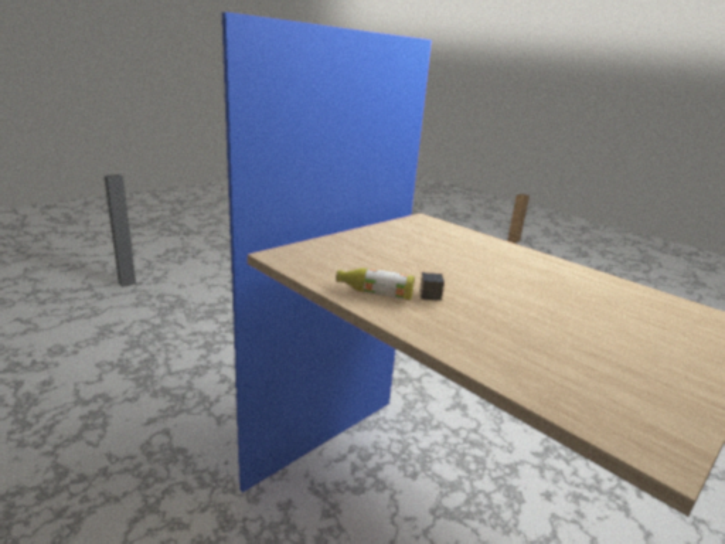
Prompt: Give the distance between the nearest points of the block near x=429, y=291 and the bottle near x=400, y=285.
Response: around 0.017 m

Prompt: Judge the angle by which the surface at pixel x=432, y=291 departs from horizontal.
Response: around 90°

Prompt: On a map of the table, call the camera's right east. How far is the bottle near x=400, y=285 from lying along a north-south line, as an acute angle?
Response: around 78°

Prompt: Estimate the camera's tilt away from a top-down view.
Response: around 67°

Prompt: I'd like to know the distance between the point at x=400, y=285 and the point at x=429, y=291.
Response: around 0.077 m

